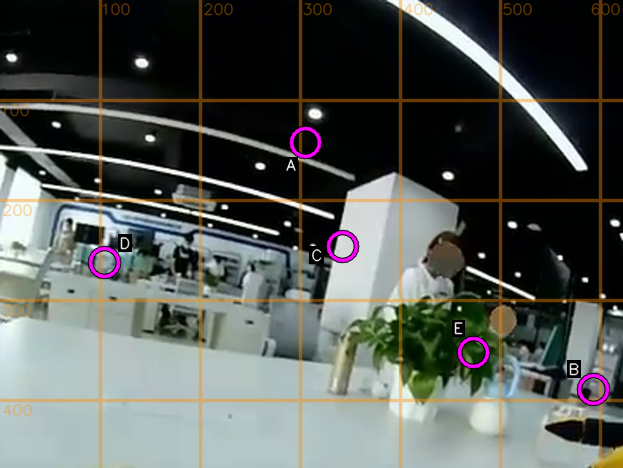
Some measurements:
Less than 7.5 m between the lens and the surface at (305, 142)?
yes
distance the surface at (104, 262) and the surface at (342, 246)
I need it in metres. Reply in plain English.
roughly 3.59 m
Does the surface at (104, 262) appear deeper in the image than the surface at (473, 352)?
yes
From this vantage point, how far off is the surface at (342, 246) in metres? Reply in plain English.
It's 3.75 m away.
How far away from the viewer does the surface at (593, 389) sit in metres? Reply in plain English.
It's 3.58 m away.
